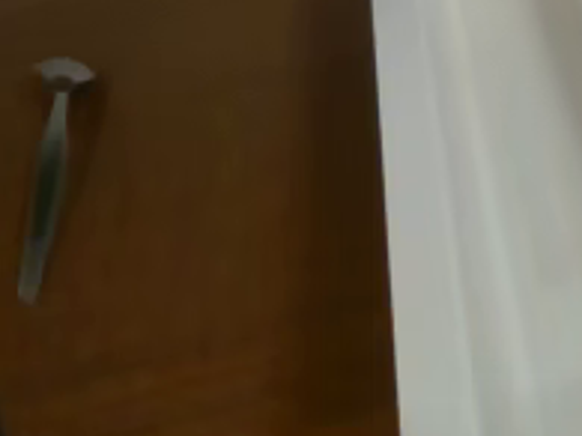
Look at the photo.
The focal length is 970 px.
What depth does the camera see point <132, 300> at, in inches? It's 13.4in away.
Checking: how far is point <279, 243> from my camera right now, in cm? Roughly 33.7cm.
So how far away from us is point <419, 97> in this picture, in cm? Roughly 30.7cm from the viewpoint.
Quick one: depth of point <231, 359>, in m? 0.309m.
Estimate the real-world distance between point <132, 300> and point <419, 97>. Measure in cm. Approximately 11.7cm.
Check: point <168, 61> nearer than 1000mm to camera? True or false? True.
